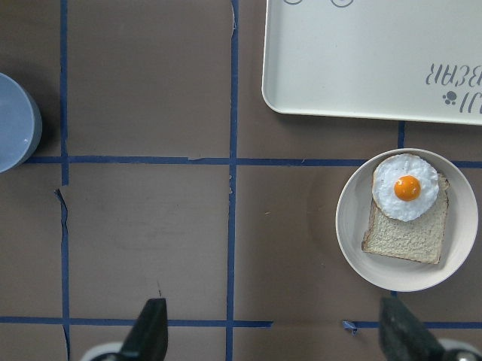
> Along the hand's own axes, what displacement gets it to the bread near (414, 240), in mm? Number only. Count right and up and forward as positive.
230, -60, 327
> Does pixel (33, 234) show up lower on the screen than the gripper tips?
Nope
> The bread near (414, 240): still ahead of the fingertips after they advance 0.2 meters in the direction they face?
Yep
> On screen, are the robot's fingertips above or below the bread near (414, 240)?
Below
